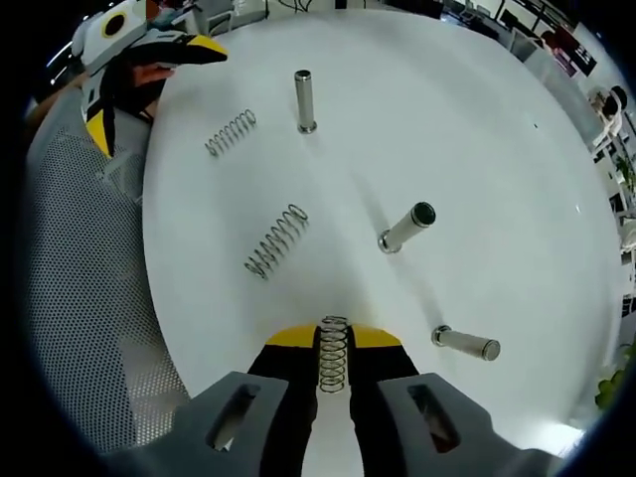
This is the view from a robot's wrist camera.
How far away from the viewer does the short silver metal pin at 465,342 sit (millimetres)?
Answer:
92 millimetres
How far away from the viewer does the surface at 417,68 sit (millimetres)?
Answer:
209 millimetres
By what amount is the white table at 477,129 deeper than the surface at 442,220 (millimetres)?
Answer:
32 millimetres
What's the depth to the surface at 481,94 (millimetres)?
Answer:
205 millimetres
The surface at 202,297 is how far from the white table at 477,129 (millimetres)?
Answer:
320 millimetres
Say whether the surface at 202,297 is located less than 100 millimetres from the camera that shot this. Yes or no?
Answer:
No
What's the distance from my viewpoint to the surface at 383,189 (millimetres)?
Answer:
153 millimetres
